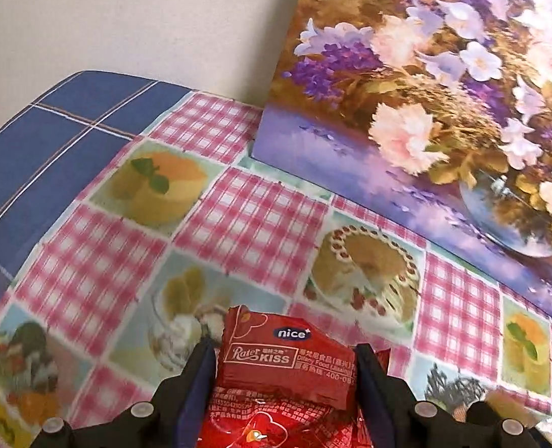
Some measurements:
The camera sees point [468, 389] at a depth of 23.2 centimetres.
The camera sees point [293, 296] at a depth of 26.7 centimetres.
The camera sees point [283, 396] at a depth of 9.0 centimetres.
The camera sees point [157, 357] at a depth of 21.4 centimetres.
The camera sees point [438, 209] at a depth of 31.4 centimetres.
The camera sees point [342, 104] at a depth of 29.7 centimetres.
